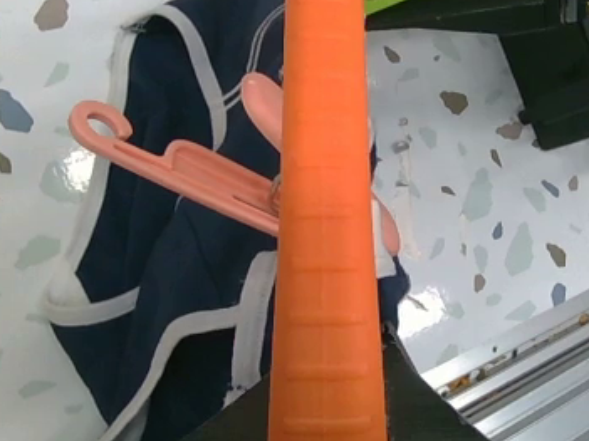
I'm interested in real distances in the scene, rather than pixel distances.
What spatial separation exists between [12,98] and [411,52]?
0.21 meters

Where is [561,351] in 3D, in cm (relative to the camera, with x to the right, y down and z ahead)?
(17.1, 8.4, 40.0)

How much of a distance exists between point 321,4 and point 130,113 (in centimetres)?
25.9

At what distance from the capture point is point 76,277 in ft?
1.04

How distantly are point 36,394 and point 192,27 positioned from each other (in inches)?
7.31

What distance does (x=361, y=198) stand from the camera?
0.253 ft

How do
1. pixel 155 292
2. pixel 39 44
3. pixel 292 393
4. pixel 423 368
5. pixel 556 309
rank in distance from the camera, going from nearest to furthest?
pixel 292 393, pixel 155 292, pixel 39 44, pixel 423 368, pixel 556 309

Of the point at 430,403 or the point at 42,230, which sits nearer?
the point at 430,403

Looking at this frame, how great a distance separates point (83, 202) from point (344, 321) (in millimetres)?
271

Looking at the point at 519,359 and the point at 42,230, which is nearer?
the point at 42,230

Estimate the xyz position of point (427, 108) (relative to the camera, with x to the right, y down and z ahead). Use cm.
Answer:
(8.0, -6.8, 38.7)

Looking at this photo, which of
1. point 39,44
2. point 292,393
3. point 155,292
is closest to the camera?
point 292,393

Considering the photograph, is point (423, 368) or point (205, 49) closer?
point (205, 49)

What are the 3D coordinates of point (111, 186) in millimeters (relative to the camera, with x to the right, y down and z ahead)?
(-85, -16, 324)

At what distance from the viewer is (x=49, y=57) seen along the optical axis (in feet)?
1.07

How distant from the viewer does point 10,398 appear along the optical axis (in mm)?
305

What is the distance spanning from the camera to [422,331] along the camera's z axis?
37.1 centimetres

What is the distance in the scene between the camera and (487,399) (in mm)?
379

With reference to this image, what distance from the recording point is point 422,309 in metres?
0.37

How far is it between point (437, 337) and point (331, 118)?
0.32 meters

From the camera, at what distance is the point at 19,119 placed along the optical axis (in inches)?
12.53

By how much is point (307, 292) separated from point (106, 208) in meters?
0.26

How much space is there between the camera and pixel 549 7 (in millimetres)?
240
